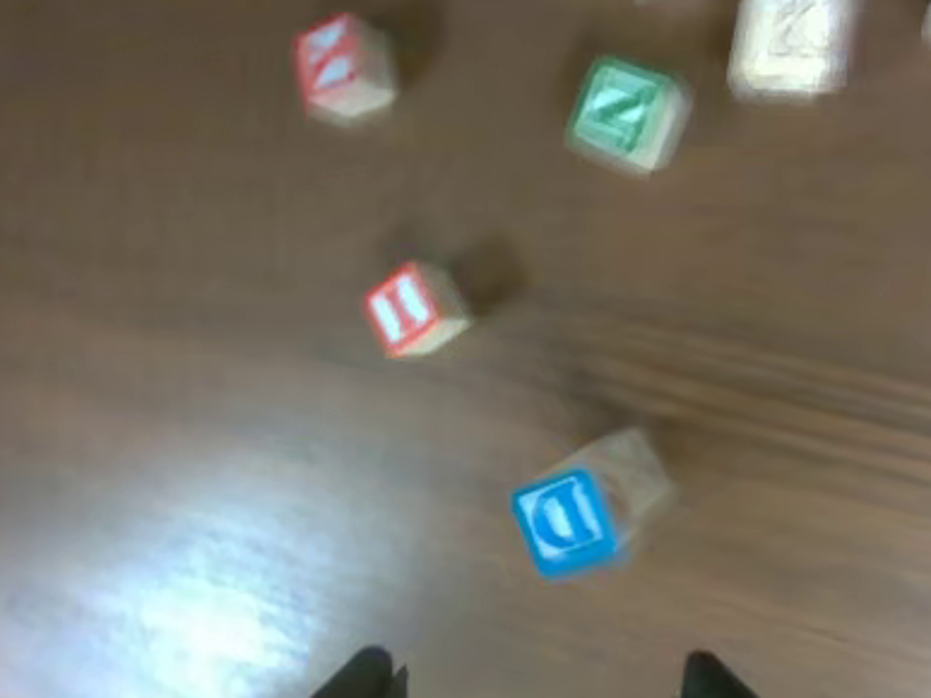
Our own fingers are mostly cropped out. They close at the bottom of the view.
The red-marked cube at pixel column 419, row 314 vs the blue block, closer to tool tip? -> the blue block
